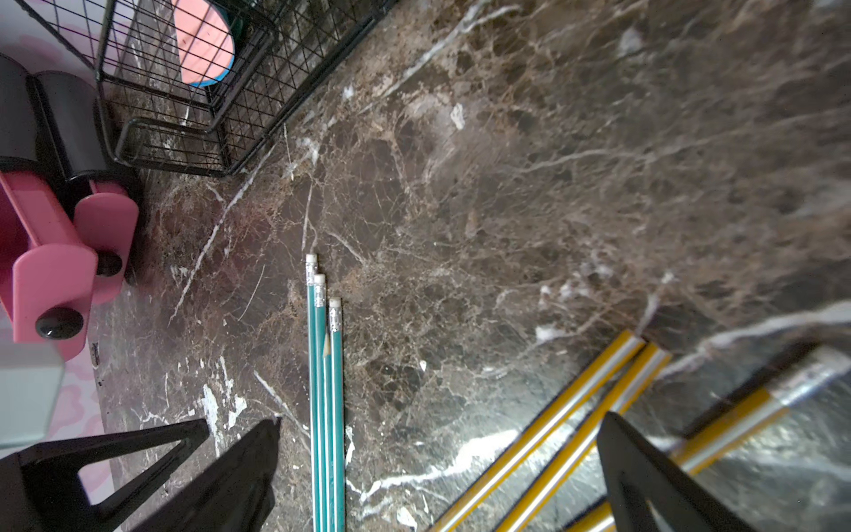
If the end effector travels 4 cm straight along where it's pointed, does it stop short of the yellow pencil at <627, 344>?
No
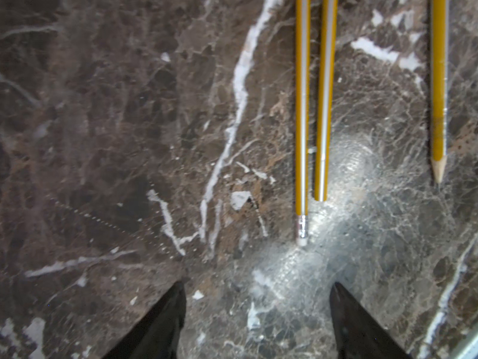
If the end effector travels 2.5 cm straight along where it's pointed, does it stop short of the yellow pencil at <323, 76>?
Yes
